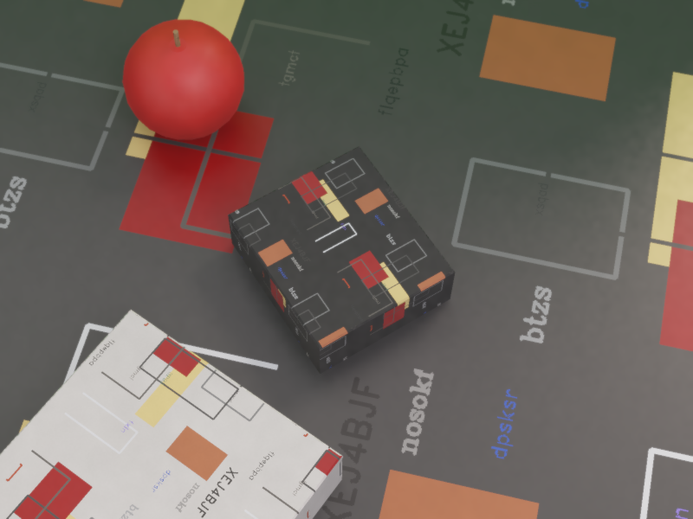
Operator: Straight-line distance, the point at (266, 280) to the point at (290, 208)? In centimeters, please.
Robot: approximately 3.7 centimeters
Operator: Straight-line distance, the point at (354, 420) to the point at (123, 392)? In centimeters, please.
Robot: approximately 10.6 centimeters
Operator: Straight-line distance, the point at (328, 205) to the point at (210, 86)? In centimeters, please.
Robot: approximately 8.3 centimeters
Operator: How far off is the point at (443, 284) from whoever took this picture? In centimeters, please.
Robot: approximately 57.5 centimeters
